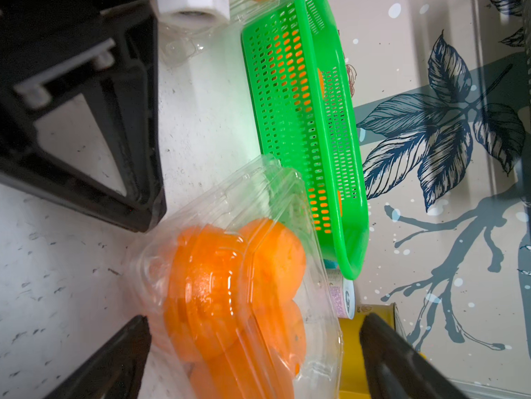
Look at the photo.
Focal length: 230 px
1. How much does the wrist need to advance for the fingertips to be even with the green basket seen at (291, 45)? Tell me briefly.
247 millimeters from the fingertips.
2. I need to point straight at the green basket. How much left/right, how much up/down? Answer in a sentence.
You'd go 38 millimeters to the right and 108 millimeters up.
